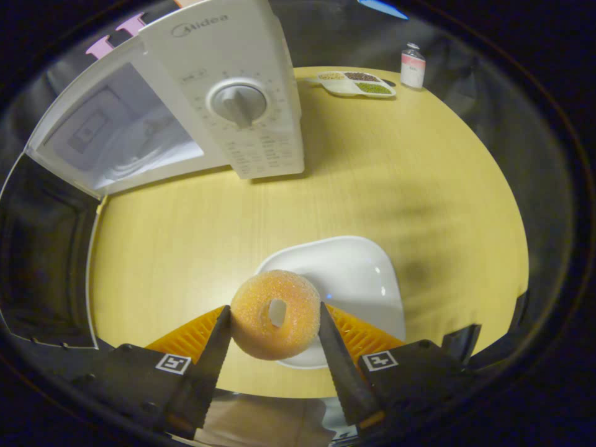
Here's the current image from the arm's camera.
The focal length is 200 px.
which nearer the spot at pixel (108, 215) vs the spot at pixel (205, 139): The spot at pixel (205, 139).
the spot at pixel (330, 105) distance from viewpoint: 0.302 meters.
the spot at pixel (120, 316) z distance from camera: 0.185 meters.
